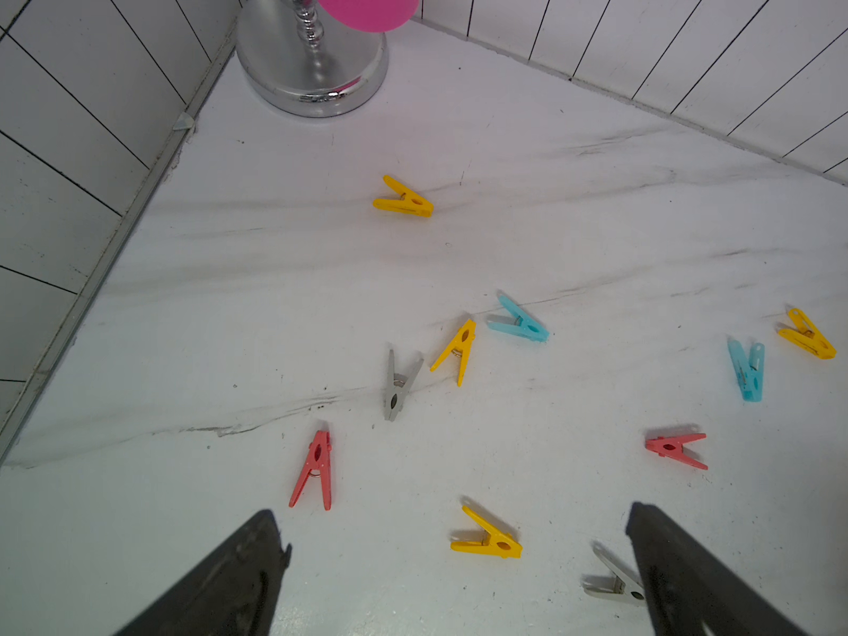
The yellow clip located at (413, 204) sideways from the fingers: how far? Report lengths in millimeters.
28 left
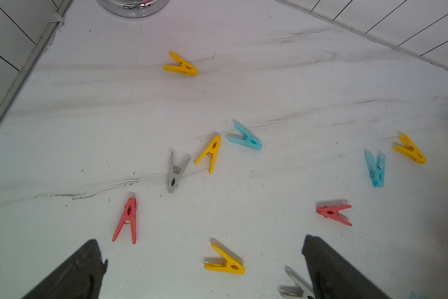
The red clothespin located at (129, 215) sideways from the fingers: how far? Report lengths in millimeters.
91 left
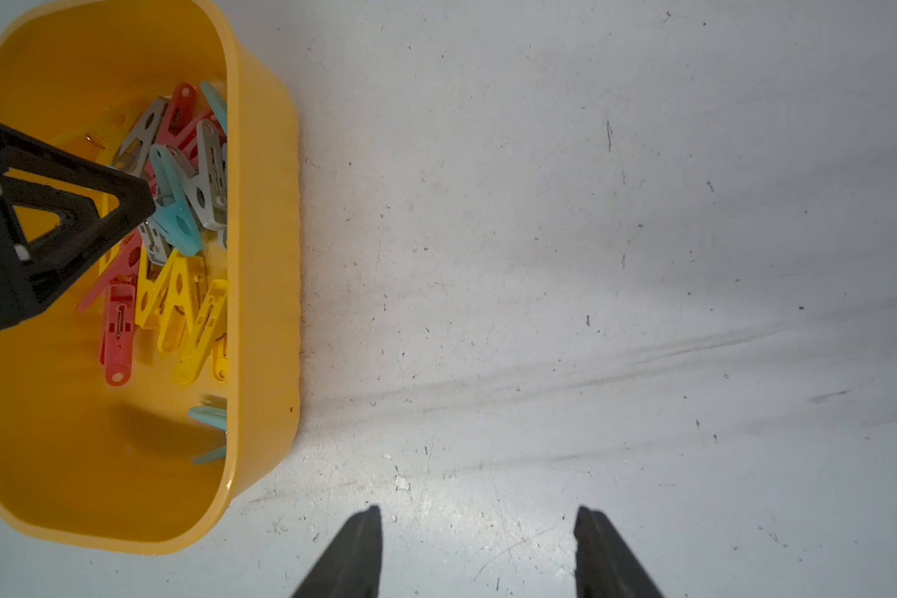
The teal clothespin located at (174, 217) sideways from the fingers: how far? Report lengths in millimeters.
174 left
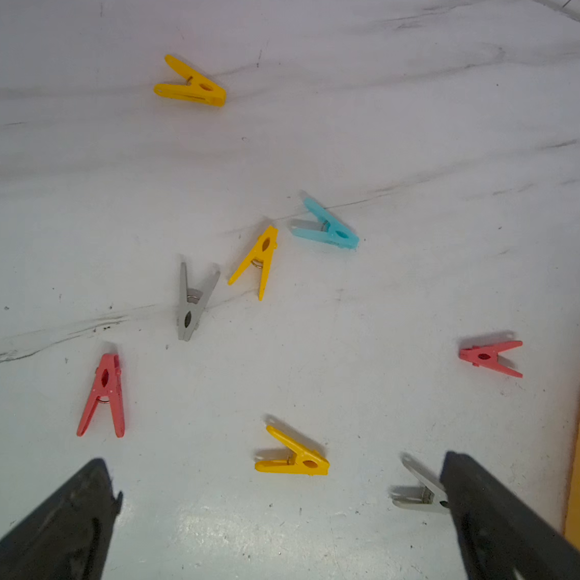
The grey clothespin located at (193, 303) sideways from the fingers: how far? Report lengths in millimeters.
55 left
